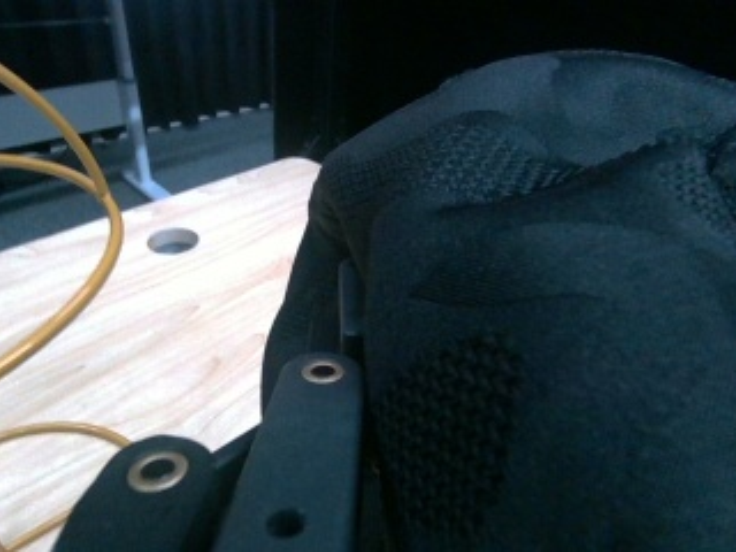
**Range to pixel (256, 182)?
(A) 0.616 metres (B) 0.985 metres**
A

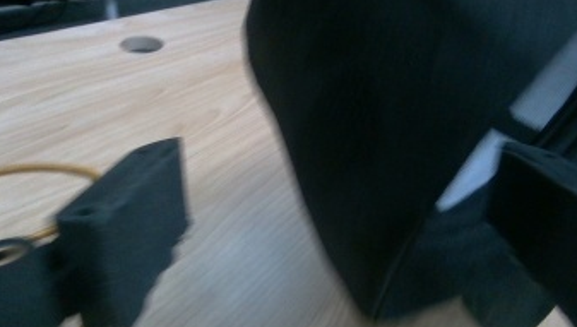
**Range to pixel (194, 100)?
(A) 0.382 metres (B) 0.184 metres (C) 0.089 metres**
A

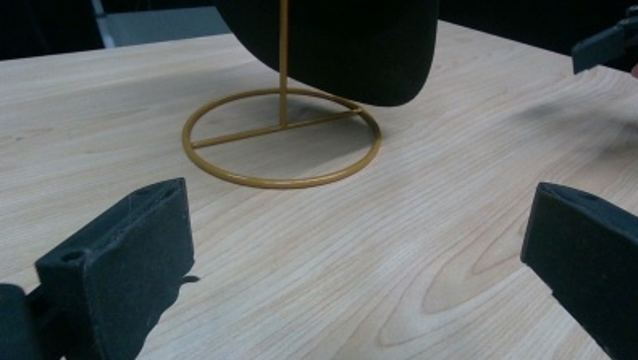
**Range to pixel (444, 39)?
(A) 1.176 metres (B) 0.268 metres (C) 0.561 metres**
C

